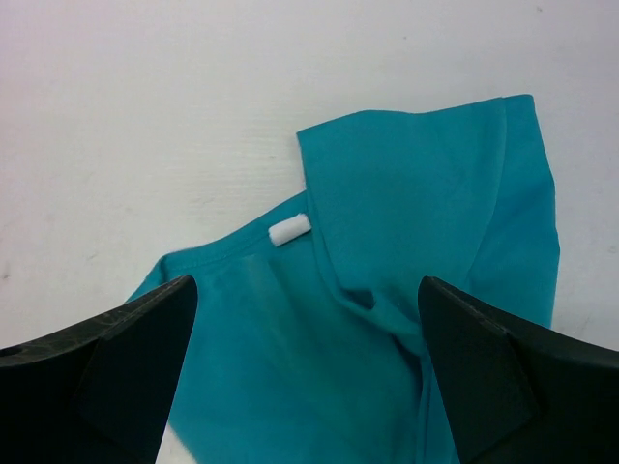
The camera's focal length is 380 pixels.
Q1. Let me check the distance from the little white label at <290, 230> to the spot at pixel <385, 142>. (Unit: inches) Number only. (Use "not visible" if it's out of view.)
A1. 3.3

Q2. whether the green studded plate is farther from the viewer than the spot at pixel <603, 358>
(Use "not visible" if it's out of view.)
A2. not visible

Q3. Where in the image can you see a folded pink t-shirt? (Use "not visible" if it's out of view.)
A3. not visible

